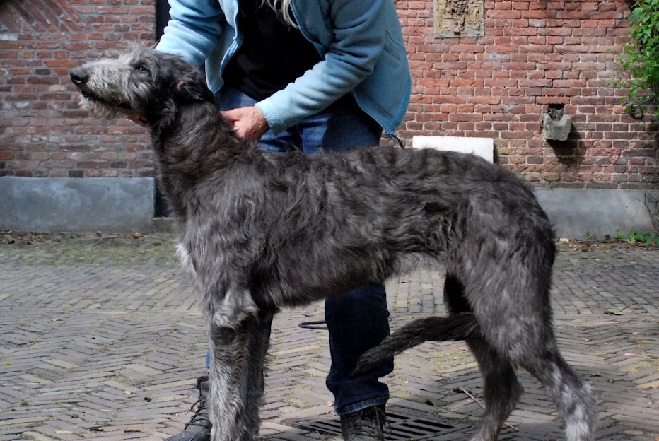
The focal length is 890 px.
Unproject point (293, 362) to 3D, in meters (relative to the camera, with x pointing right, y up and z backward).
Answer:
(-0.22, -0.88, -5.48)

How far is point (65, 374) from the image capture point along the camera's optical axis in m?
5.34

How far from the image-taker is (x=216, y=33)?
3829 mm

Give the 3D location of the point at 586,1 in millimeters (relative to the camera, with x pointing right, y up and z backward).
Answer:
(3251, 2777, -11108)

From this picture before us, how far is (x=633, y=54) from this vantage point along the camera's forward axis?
10845 mm

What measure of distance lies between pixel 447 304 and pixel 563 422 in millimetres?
663

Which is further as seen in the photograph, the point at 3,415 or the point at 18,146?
the point at 18,146

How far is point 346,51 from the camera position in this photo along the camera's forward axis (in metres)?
3.61

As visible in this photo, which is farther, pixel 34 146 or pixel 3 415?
pixel 34 146

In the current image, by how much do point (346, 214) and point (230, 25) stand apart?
1.01 m

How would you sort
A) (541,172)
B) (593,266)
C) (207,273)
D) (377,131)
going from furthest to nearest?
(541,172), (593,266), (377,131), (207,273)

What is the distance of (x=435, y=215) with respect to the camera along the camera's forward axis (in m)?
3.29

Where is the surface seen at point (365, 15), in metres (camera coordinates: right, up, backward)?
(0.15, 0.83, -3.58)

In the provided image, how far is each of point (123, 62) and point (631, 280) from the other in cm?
635

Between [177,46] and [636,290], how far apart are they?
18.0 ft

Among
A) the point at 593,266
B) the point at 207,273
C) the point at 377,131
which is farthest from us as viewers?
the point at 593,266

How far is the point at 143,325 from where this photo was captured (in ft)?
21.9

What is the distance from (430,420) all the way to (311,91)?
177 centimetres

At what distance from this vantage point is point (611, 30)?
36.5ft

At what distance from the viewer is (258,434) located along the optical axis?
3.69m

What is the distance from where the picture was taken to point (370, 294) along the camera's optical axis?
373 cm

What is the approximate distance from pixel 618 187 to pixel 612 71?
1.48 meters

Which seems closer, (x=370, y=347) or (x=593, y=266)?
(x=370, y=347)
